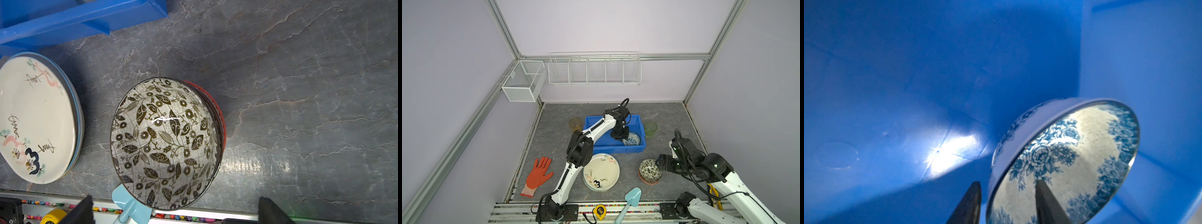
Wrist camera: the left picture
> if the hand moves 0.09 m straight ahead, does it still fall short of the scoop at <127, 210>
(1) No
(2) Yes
(2) Yes
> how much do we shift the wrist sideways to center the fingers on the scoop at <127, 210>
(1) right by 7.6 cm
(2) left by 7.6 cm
(2) left by 7.6 cm
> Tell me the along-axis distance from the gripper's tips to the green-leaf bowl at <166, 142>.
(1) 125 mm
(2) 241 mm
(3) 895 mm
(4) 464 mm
(1) 125 mm
